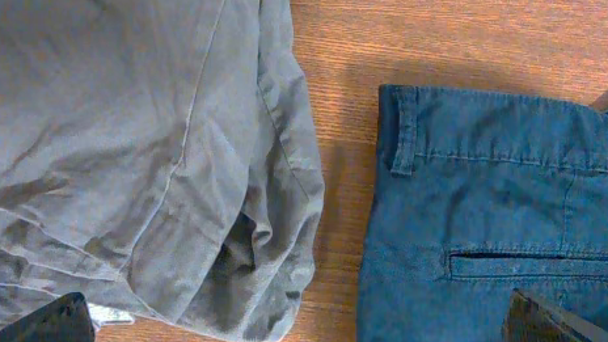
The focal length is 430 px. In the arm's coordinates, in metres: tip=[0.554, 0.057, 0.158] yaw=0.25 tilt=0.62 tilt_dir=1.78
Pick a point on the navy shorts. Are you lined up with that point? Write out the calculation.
Navy shorts: at (545, 197)
Going straight down, the gripper lands at: (290, 267)
Offset right in the image ~ 0.143 m
Offset up in the image ~ 0.039 m
Image right, in the arm's axes = (cos(yaw), sin(yaw)) = (cos(0.25), sin(0.25)) = (0.969, 0.247)
Image up, in the arm's axes = (-sin(yaw), cos(yaw)) = (-0.247, 0.969)
Move = offset right * image right + offset up * image up = 0.143 * (0.969, 0.247) + 0.039 * (-0.247, 0.969) = (0.129, 0.073) m
Goal = tip + move = (0.554, 0.057) + (0.129, 0.073) = (0.683, 0.130) m
Distance to move = sqrt(0.129**2 + 0.073**2) = 0.148 m
Lined up (within 0.02 m)? 0.148 >= 0.02, so no
